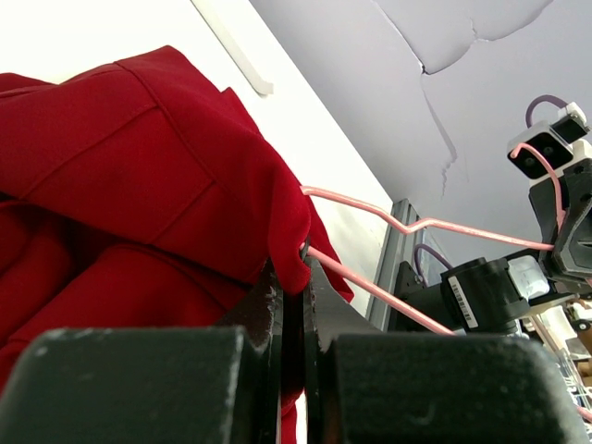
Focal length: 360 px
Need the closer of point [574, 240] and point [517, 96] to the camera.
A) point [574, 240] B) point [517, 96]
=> A)
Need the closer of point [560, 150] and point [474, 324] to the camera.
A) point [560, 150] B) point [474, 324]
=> A)
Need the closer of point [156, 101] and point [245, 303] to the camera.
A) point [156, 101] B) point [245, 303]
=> B)
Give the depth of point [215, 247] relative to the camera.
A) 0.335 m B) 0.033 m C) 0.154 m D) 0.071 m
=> C)
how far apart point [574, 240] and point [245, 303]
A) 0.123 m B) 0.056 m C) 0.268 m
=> C)
